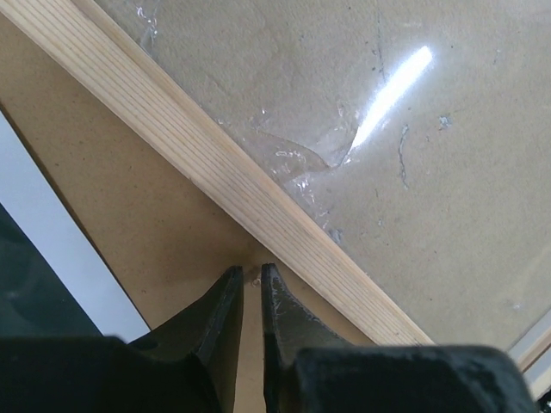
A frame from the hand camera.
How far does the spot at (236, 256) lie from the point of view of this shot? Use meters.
0.152 m

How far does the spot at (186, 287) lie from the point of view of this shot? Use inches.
5.9 in

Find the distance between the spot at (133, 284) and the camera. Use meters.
0.142 m

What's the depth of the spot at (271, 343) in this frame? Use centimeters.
7.4 cm

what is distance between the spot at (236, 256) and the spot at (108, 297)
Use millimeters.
52 mm

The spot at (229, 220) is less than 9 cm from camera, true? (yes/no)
no

